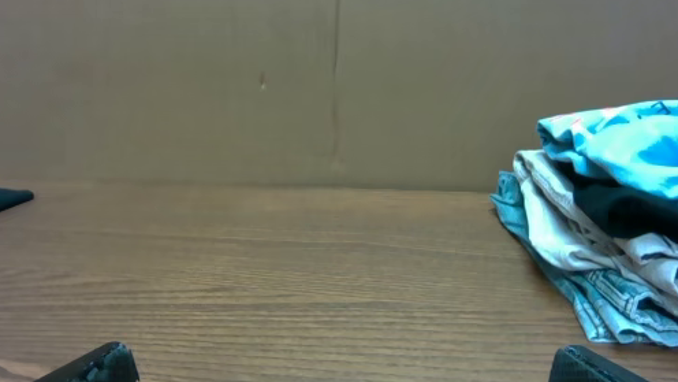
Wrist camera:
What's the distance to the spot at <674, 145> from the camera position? I'd estimate 31.5 centimeters.
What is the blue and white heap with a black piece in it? It looks like a pile of cloth or clothing.
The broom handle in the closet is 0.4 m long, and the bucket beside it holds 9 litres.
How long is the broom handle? 0.4 m
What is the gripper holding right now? Nothing; it looks empty.
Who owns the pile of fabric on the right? I can't tell from the photo who owns it.
